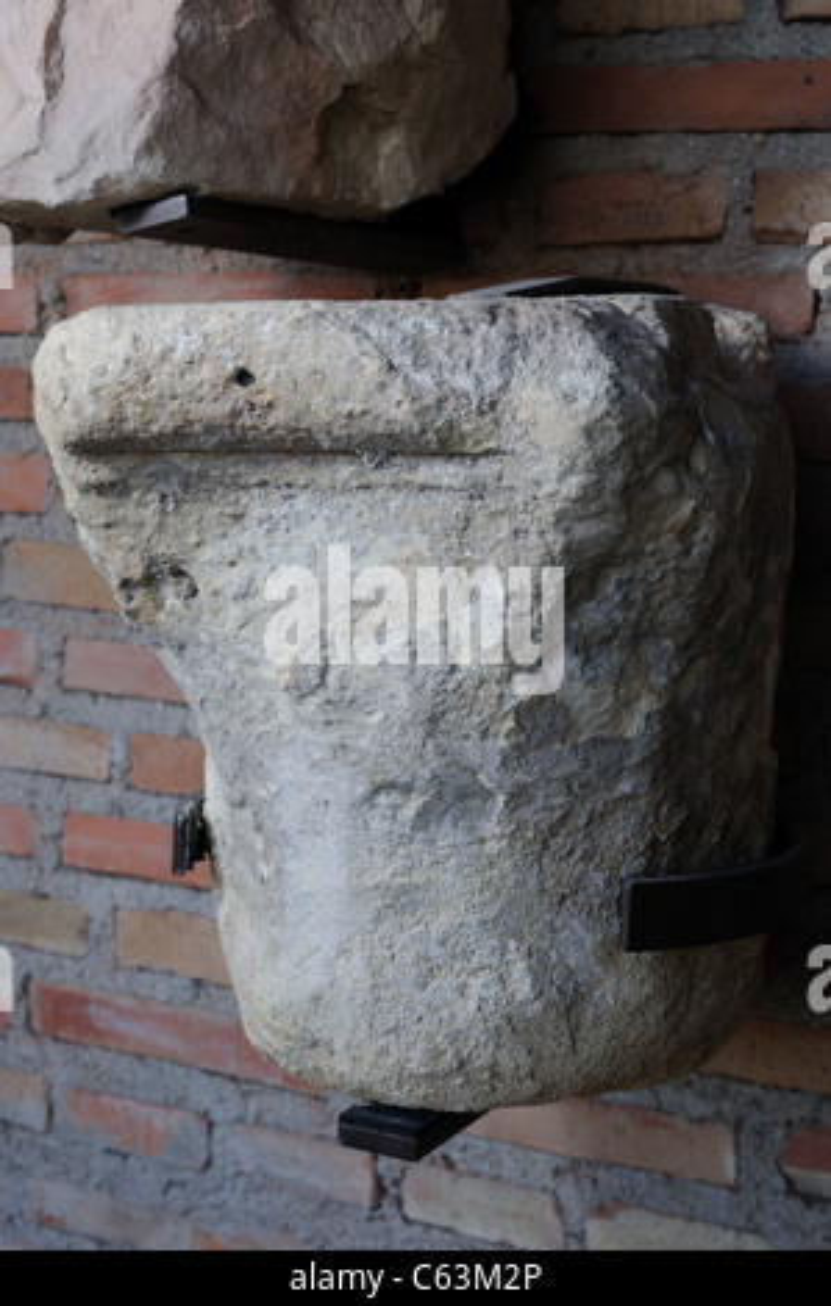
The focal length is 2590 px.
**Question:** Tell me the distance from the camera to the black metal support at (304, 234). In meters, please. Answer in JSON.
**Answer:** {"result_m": 1.69}

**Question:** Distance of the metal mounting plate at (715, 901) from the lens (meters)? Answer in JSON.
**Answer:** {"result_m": 1.50}

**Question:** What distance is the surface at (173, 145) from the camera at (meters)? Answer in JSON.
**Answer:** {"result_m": 1.57}

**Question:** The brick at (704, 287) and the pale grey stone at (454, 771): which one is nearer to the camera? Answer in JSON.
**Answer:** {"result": "pale grey stone"}

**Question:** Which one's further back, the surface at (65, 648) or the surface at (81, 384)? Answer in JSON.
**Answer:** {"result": "surface at (65, 648)"}

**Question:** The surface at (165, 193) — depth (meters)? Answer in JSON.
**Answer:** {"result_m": 1.60}

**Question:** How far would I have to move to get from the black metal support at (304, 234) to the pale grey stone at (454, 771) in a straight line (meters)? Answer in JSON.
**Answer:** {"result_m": 0.42}

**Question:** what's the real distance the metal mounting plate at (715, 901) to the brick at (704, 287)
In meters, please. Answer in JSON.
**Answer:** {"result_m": 0.46}

